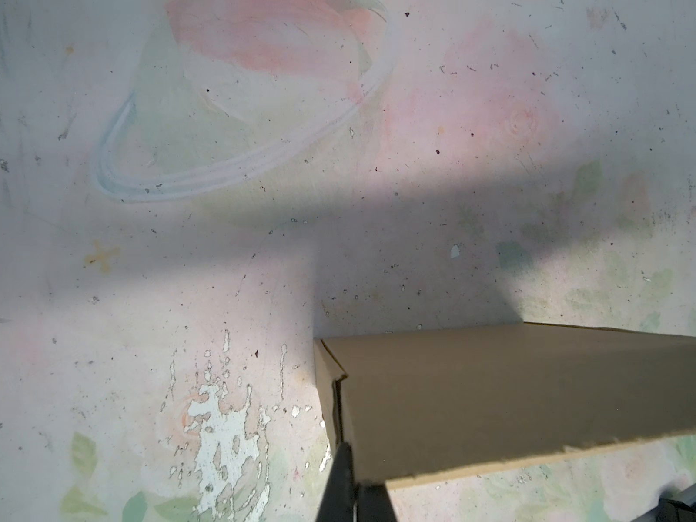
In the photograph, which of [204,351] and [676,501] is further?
[676,501]

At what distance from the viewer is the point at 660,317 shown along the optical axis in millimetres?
313

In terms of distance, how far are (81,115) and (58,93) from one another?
0.066 ft

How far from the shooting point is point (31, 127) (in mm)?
225

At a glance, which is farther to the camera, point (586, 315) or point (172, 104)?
point (586, 315)

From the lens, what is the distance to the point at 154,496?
0.212m

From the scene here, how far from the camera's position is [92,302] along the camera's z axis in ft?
0.719

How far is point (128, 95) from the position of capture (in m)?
0.239

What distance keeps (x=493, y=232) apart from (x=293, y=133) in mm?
204

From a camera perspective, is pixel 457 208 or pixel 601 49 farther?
pixel 601 49

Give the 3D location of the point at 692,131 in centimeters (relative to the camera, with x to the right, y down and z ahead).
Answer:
(39.6, -13.8, 34.4)

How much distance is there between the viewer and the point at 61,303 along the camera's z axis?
21.6cm

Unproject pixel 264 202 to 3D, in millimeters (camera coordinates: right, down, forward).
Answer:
(-69, -44, 249)

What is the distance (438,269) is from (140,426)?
0.885 ft

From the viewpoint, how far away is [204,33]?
255 mm

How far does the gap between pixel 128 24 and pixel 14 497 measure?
1.104 ft

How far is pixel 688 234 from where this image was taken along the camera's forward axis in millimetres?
330
